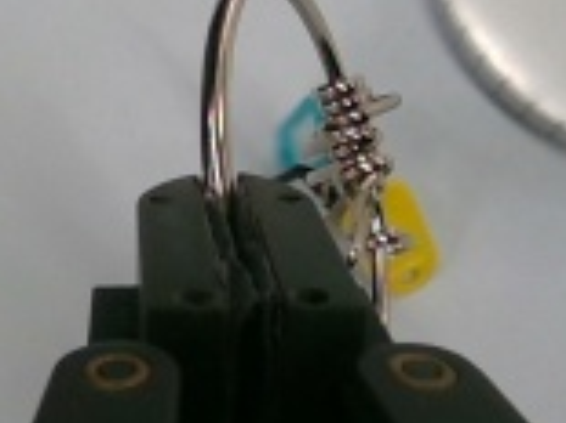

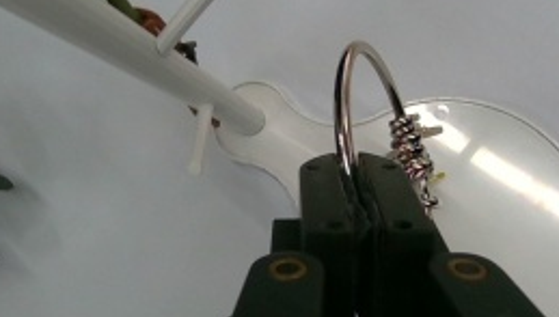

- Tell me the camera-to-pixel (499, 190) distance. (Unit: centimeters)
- 26.6 cm.
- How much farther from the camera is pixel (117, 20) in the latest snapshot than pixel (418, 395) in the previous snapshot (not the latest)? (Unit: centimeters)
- 10.8 cm.
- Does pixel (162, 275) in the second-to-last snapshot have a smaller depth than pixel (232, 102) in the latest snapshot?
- Yes.
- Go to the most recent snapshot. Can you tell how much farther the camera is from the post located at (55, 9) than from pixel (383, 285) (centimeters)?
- 7.6 cm.
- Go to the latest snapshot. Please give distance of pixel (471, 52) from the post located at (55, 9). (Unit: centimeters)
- 23.9 cm.
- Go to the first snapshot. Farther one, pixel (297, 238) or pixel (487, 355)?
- Pixel (487, 355).
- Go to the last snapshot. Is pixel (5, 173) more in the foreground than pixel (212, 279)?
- No.
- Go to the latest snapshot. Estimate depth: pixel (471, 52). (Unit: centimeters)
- 29.2 cm.
